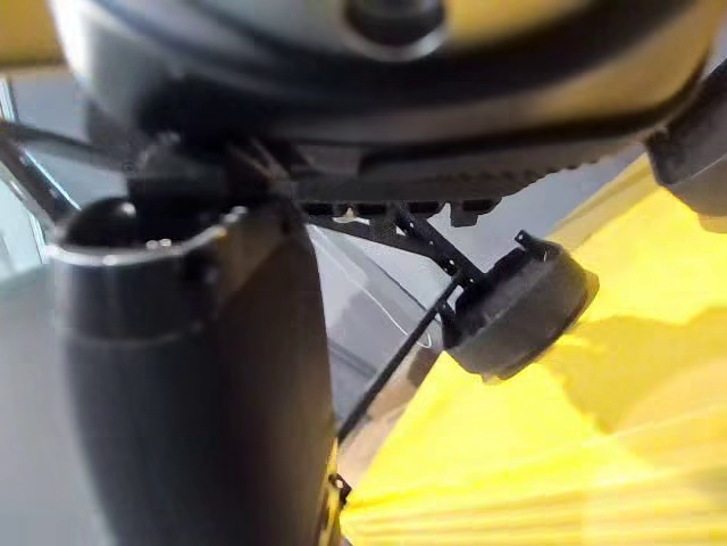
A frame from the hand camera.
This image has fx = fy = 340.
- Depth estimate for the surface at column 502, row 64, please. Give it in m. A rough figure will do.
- ~0.05 m
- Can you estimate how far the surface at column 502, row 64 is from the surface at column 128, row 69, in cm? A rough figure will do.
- ~5 cm
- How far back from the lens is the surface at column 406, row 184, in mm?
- ~69 mm
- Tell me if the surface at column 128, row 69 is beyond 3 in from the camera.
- No
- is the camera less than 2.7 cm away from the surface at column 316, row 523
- No
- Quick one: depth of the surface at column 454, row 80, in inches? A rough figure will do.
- ~2 in
